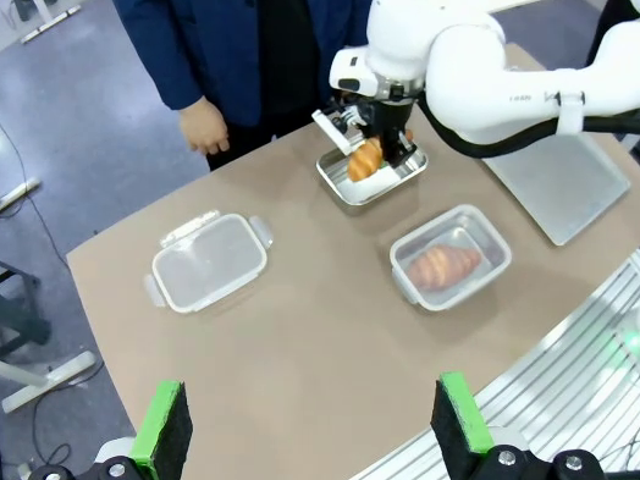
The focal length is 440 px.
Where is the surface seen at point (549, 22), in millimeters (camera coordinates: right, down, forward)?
(1584, -1528, 2540)

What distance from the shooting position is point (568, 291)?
0.73 metres

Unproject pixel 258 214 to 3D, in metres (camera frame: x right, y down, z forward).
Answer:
(-0.111, -0.047, 0.794)

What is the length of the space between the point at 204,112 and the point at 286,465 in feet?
2.03

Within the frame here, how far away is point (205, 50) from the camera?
683 millimetres

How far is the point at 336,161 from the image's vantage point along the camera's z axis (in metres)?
0.83

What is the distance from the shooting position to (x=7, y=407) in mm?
1400

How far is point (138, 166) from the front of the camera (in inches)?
76.31

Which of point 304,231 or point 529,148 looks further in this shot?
point 529,148

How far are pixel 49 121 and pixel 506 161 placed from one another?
2314 millimetres

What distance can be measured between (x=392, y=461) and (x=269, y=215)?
49.9 cm

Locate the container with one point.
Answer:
(401, 177)

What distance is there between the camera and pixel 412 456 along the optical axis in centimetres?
73.0

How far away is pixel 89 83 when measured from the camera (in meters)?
2.22

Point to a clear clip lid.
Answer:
(205, 260)

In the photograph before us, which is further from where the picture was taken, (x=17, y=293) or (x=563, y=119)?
(x=17, y=293)

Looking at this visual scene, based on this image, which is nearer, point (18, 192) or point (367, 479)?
point (367, 479)

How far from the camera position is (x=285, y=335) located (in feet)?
2.28

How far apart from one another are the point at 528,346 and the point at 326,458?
38.5 cm
